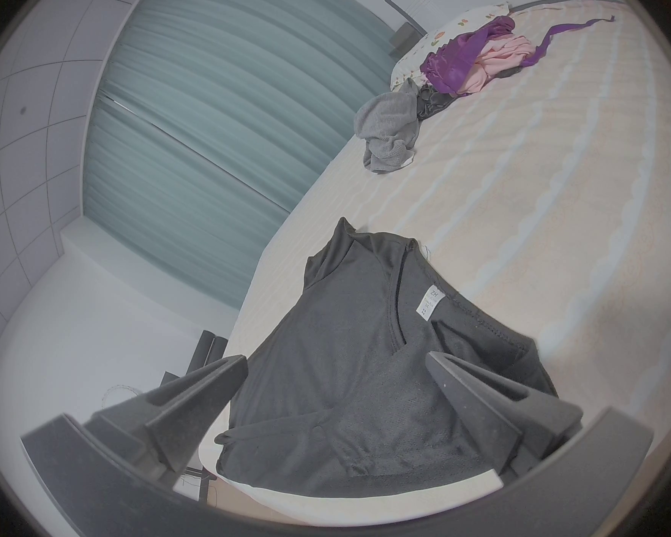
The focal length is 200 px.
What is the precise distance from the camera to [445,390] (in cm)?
7.1

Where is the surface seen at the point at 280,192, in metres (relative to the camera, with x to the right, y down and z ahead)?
(-0.470, -0.645, 1.572)

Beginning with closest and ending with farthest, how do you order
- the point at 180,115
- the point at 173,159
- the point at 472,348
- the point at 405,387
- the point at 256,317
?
1. the point at 472,348
2. the point at 405,387
3. the point at 256,317
4. the point at 180,115
5. the point at 173,159

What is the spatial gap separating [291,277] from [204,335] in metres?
2.171

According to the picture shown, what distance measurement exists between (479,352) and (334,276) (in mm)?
260

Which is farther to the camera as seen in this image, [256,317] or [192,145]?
[192,145]

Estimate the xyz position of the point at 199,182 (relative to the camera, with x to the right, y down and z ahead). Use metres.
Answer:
(-1.212, -0.762, 1.437)

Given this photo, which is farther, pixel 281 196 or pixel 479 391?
pixel 281 196

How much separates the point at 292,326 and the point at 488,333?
1.125 ft

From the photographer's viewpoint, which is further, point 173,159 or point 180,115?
point 173,159

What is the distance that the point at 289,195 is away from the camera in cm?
159.1

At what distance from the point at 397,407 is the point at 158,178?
2.307 meters

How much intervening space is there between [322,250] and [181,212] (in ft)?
6.457

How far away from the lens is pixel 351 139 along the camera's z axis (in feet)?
3.405

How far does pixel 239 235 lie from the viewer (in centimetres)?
181.2

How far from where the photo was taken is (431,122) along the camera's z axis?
349mm

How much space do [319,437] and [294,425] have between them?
59 mm

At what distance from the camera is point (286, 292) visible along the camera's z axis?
0.542 m

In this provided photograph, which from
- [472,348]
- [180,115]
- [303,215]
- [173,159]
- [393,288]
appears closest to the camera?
[472,348]

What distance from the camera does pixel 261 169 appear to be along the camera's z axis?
1.438 meters

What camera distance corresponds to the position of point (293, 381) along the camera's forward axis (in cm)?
28.8

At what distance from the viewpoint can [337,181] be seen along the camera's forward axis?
28.44 inches

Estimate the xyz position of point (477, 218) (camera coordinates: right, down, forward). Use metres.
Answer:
(0.151, -0.051, 0.176)
